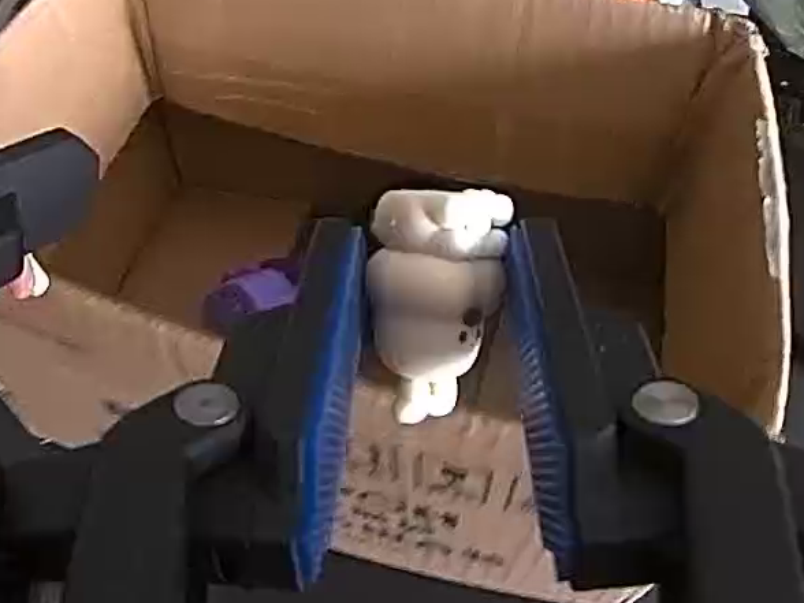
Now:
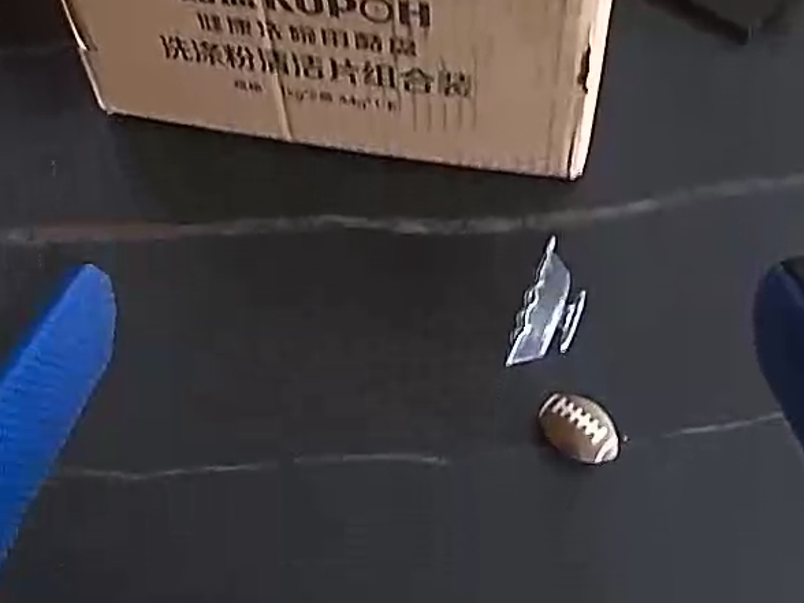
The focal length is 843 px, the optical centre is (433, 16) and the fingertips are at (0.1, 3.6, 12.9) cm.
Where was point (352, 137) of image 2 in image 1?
[343, 548]
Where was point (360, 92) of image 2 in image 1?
[356, 534]
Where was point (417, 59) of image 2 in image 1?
[435, 536]
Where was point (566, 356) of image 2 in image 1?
out of view
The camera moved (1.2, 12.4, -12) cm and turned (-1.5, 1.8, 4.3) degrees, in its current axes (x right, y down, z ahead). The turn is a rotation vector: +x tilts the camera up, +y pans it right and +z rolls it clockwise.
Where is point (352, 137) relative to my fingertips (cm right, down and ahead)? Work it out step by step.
In image 1: (343, 548)
Lens distortion: too large to triangulate
Estimated depth ~ 36.9 cm
Right of the camera = (x - centre x) * depth / focal length = (352 - 433) * 36.9 / 843 = -3.5 cm
Down from the camera = (y - centre y) * depth / focal length = (137 - 16) * 36.9 / 843 = 5.3 cm
From the fingertips = (right, down, depth) - fingertips = (-3.5, 5.3, 36.9) - (0.1, 3.6, 12.9) = (-3.6, 1.7, 24.0) cm
Between the fingers? no
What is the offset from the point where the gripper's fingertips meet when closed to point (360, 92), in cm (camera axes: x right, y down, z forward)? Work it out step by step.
In image 1: (356, 534)
Lens distortion: too large to triangulate
Estimated depth ~ 34.8 cm
Right of the camera = (x - centre x) * depth / focal length = (360 - 433) * 34.8 / 843 = -3.0 cm
Down from the camera = (y - centre y) * depth / focal length = (92 - 16) * 34.8 / 843 = 3.1 cm
From the fingertips = (right, down, depth) - fingertips = (-3.0, 3.1, 34.8) - (0.1, 3.6, 12.9) = (-3.1, -0.5, 21.9) cm
Between the fingers? no
